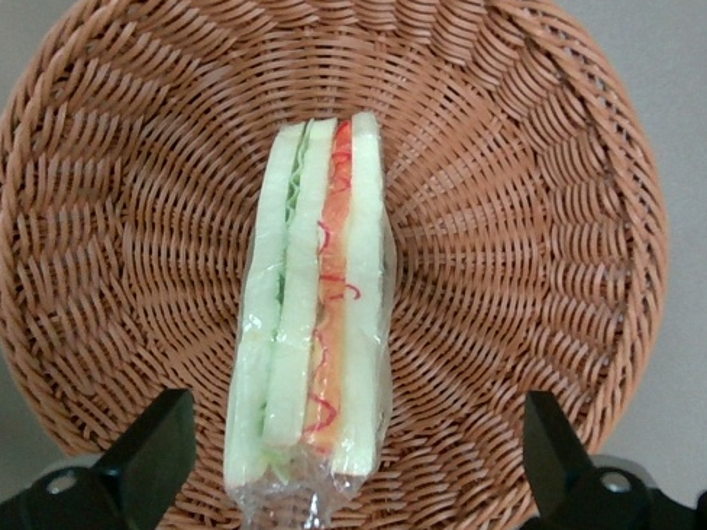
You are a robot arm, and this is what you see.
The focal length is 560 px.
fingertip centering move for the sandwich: 1.8 cm to the left / 1.3 cm up.
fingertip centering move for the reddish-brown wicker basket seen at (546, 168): 8.1 cm to the right / 5.8 cm up.
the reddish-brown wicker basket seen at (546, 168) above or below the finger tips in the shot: Above.
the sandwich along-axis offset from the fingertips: 3.5 cm.
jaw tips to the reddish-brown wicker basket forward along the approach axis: 11.7 cm.
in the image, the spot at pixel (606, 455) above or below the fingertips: Below.
